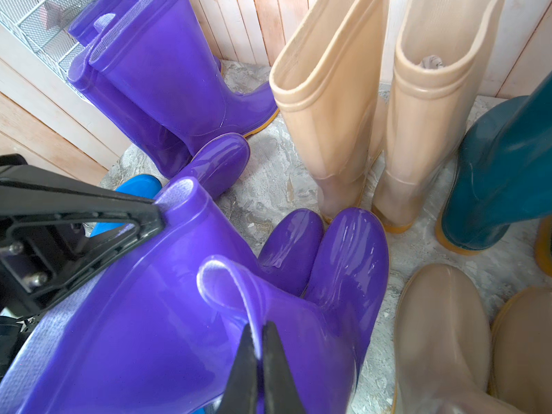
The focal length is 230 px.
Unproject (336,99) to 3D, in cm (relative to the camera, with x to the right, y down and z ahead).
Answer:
(4.6, -7.9, 18.4)

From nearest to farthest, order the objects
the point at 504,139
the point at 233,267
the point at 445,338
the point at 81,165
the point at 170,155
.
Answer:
the point at 233,267
the point at 445,338
the point at 504,139
the point at 170,155
the point at 81,165

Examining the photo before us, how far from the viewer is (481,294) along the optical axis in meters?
0.300

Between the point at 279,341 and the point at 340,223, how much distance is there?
235 mm

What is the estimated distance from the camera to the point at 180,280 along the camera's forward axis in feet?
0.479

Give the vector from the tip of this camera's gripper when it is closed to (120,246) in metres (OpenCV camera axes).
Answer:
(-0.083, -0.029, 0.031)

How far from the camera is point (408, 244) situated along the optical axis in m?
0.348

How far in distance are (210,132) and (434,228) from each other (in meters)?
0.410

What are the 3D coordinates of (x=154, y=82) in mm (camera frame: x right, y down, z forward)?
(-189, -179, 342)

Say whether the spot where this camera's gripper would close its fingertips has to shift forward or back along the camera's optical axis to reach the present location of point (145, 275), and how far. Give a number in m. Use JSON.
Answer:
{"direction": "forward", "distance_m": 0.038}

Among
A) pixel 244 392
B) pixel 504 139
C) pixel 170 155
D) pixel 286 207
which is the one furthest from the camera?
pixel 170 155

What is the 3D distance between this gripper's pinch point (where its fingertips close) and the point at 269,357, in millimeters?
24

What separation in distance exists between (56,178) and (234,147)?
1.059ft

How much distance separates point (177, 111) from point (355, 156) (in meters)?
0.307

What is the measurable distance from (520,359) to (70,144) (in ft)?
2.930

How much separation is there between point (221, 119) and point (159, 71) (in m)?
0.137

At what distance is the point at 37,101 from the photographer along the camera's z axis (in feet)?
1.625

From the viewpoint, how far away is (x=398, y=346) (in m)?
0.277

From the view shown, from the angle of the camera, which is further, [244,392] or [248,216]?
[248,216]

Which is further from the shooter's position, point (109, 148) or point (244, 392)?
point (109, 148)

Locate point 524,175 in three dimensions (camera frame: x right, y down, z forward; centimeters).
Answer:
(19.3, -2.3, 19.5)

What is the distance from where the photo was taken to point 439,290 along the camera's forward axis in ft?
0.907

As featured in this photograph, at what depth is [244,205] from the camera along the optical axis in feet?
1.499

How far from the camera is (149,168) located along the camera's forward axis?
0.588 meters

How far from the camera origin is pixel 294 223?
34.4 cm

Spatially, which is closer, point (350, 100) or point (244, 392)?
point (244, 392)

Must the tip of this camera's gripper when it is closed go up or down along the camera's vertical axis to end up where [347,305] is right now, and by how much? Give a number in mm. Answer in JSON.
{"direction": "down", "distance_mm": 49}
